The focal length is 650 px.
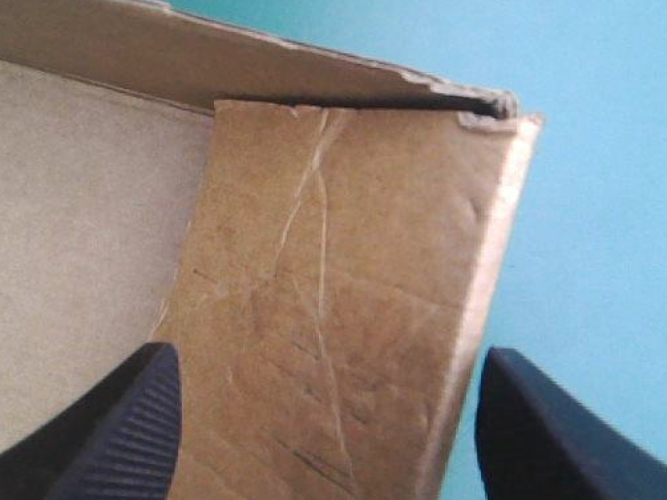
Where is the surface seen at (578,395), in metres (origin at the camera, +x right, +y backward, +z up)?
(0.081, -0.224, -0.048)

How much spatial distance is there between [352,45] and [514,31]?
56mm

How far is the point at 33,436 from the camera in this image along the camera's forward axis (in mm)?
87

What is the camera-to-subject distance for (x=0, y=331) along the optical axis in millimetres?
220

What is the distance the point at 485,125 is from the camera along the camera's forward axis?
11.7 centimetres

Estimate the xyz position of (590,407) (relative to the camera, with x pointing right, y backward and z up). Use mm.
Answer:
(85, -224, -52)

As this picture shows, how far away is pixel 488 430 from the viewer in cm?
11.6

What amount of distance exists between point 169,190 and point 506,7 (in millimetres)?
131

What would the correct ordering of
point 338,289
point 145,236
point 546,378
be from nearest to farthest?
point 546,378 < point 338,289 < point 145,236

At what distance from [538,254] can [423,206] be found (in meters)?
0.113

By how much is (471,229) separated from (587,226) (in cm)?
12.4

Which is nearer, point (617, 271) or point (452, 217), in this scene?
point (452, 217)

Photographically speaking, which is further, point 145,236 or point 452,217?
point 145,236

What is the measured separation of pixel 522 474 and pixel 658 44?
0.179 meters

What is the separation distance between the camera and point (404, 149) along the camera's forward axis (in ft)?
0.425

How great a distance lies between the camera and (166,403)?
112 mm

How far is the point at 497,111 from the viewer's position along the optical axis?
0.115 metres

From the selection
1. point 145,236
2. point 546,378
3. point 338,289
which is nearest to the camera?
point 546,378

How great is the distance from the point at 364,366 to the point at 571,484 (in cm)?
5.2

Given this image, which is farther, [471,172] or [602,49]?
[602,49]

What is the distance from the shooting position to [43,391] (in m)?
0.219

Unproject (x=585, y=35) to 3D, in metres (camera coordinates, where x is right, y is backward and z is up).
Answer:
(0.086, -0.223, 0.073)

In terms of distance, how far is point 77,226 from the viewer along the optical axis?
218mm
